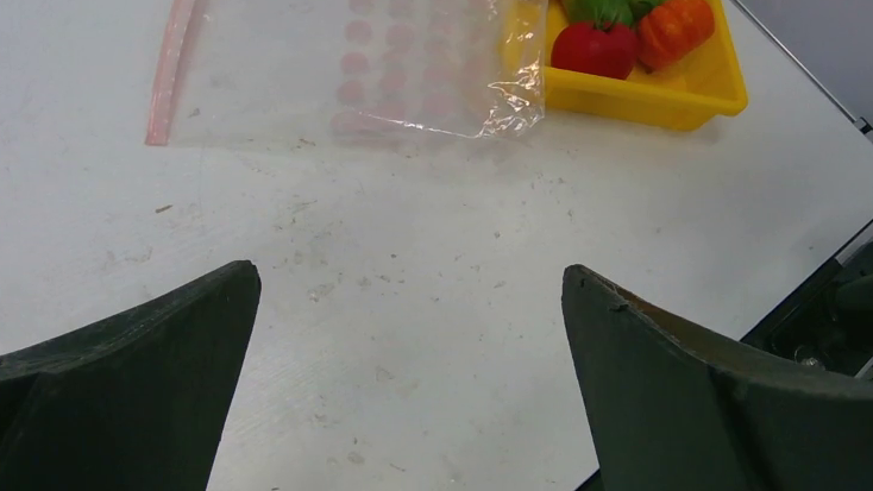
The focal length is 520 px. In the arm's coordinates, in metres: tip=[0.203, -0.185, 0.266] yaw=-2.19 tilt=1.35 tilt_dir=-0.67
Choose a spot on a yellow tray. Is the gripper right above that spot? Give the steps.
Yellow tray: pixel (676, 98)
Spot straight below the gripper: (344, 390)
Gap right in the image ≈ 0.278 m
Gap up in the image ≈ 0.261 m
Image right, in the arm's axes = (cos(yaw), sin(yaw)) = (cos(-2.19), sin(-2.19)) = (-0.580, -0.814)
Image up, in the arm's axes = (-sin(yaw), cos(yaw)) = (0.814, -0.580)
Move = gap right × image right + gap up × image up = 0.278 × (-0.580, -0.814) + 0.261 × (0.814, -0.580) = (0.051, -0.378) m
New position = tip + move = (0.203, -0.185) + (0.051, -0.378) = (0.254, -0.563) m
Length of the move = √(0.051² + (-0.378)²) = 0.381 m
Lined up (within 0.02 m)? 0.381 ≥ 0.02, so no
